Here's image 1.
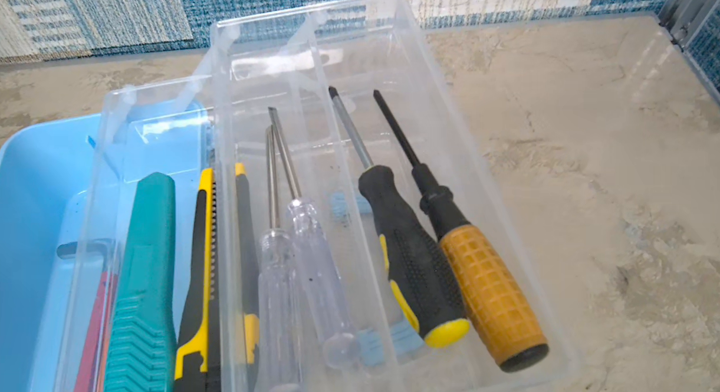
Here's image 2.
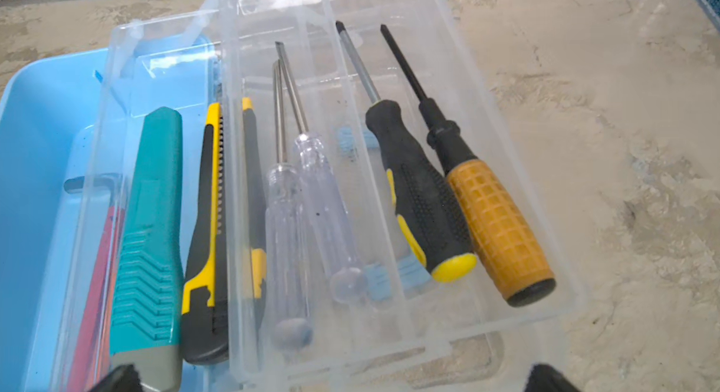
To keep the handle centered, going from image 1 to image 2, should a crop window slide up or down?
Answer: up
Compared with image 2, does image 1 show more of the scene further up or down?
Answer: up
